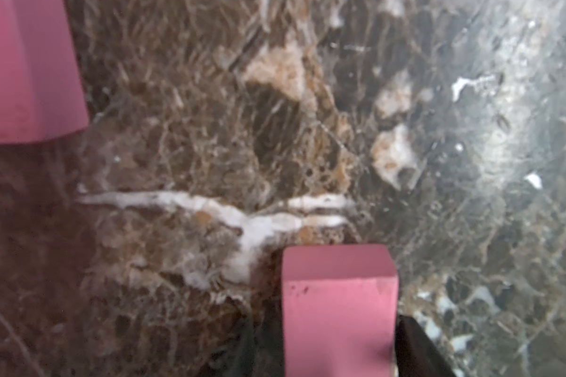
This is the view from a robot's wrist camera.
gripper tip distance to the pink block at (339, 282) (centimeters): 3
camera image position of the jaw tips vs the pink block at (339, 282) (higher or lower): lower
